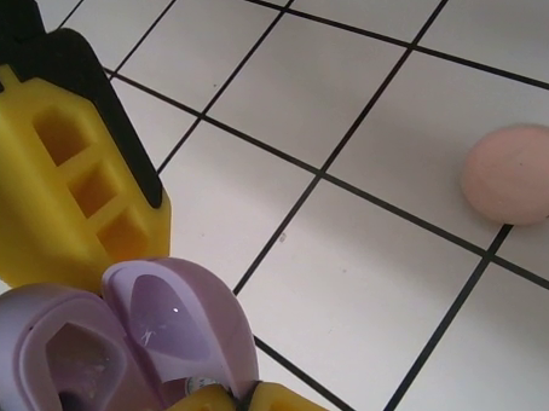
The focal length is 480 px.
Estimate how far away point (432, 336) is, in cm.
22.6
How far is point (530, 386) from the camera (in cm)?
20.4
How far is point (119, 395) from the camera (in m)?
0.087
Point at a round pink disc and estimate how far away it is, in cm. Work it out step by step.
Pixel: (521, 174)
Opposite edges: (522, 126), (522, 224)
Apparent size = 224 - 126 = 98 px
True size: about 4.9 cm
Distance from the camera = focal length * true size / apparent size = 480 * 4.9 / 98 = 24.0 cm
